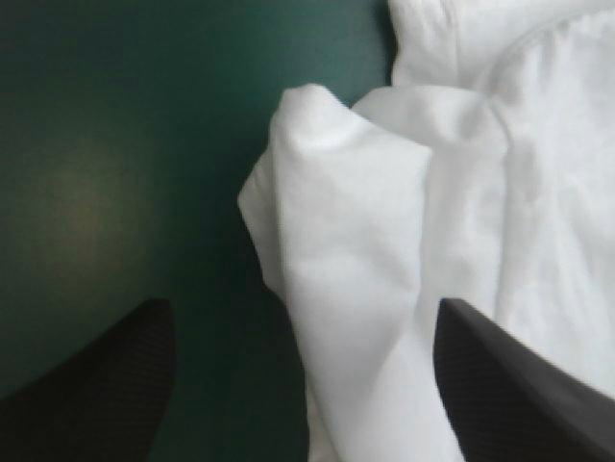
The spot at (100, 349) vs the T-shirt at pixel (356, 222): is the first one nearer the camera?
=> Yes
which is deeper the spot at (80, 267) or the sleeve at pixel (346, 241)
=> spot at (80, 267)
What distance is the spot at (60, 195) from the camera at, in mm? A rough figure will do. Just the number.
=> 165
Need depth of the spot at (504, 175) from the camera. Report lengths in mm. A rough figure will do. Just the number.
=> 159
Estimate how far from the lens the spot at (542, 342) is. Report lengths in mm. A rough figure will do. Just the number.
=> 161
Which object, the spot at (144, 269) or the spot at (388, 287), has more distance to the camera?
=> spot at (144, 269)
